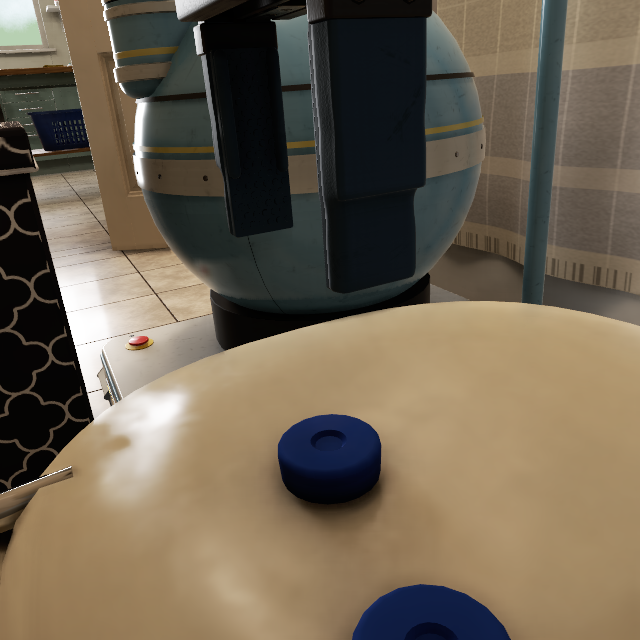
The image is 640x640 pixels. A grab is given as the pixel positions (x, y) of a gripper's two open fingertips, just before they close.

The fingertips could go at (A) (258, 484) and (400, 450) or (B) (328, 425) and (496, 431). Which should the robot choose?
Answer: A

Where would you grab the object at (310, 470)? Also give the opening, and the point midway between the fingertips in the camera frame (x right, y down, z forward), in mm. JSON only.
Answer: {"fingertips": [[256, 472], [405, 459]], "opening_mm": 66, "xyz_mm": [5, 65, 248]}

